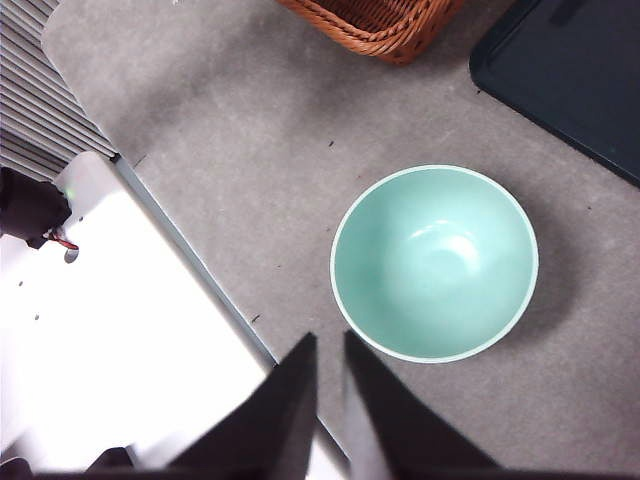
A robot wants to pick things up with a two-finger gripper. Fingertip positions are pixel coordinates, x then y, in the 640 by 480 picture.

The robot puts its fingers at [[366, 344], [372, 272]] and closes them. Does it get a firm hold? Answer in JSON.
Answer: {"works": false, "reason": "slips"}

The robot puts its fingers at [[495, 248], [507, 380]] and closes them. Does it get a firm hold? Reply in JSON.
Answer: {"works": false, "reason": "slips"}

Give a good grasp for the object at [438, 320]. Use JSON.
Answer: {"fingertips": [[462, 248], [531, 206]]}

